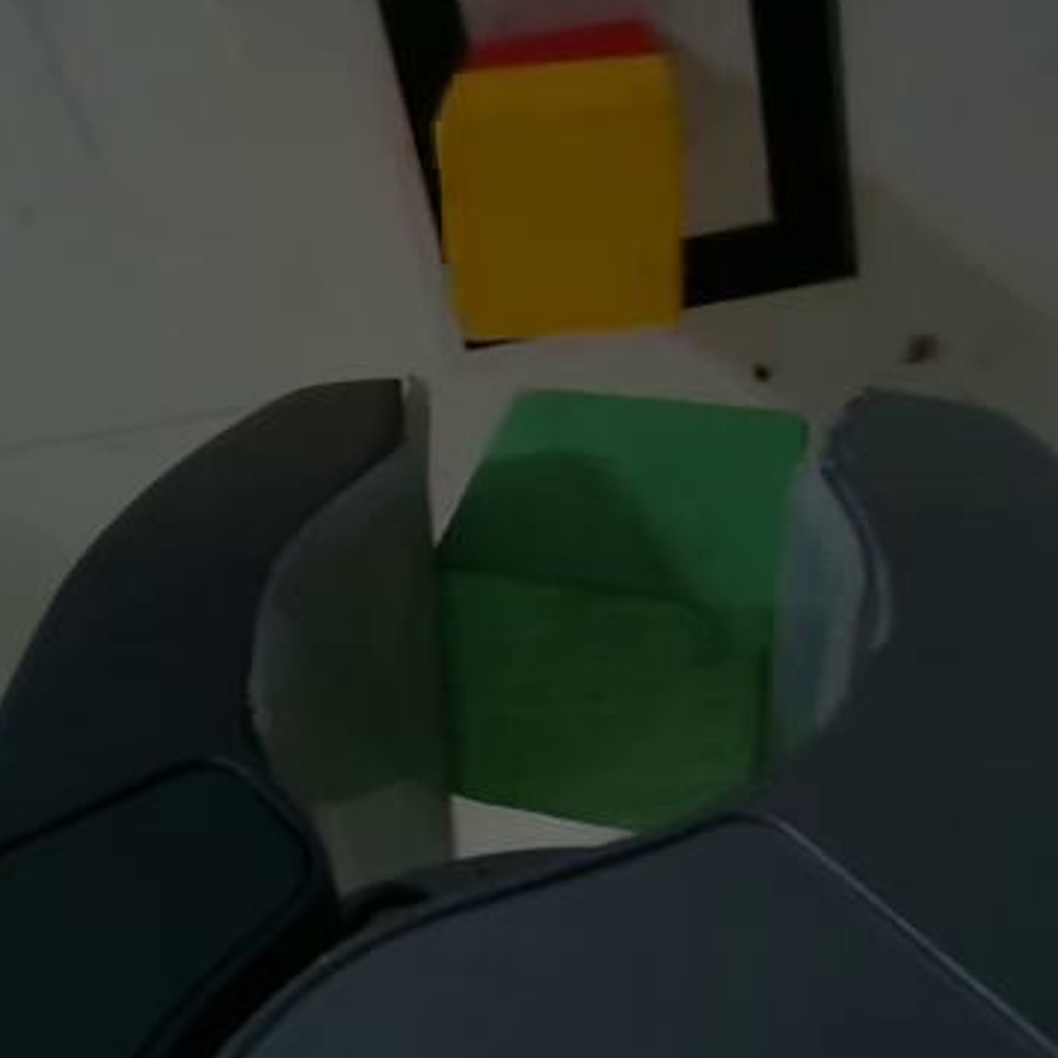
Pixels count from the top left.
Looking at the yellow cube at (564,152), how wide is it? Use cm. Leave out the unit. 4.3
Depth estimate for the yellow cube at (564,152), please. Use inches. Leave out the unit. 8.0
